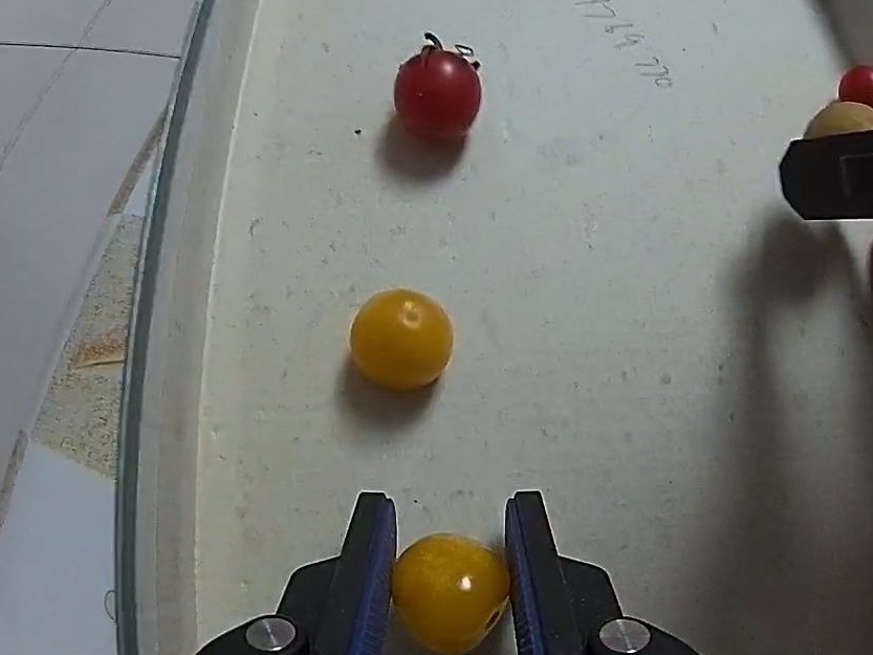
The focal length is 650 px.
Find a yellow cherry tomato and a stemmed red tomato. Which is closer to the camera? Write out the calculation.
Yellow cherry tomato: pixel (449, 592), depth ≈ 10.9 cm
Stemmed red tomato: pixel (437, 92), depth ≈ 14.4 cm
Compare the depths: 10.9 < 14.4
Closer to the camera: yellow cherry tomato
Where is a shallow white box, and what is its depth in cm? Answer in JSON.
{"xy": [587, 241], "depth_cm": 15.4}
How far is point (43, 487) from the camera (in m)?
0.138
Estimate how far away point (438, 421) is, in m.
0.141
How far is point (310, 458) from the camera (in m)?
0.139
